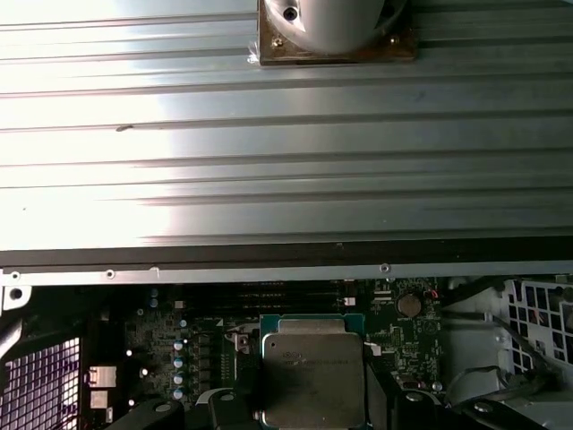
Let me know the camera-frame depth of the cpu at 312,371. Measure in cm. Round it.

14 cm

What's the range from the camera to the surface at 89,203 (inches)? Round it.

14 in

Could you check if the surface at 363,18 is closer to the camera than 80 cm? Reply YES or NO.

YES

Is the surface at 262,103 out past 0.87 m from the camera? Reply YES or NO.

NO

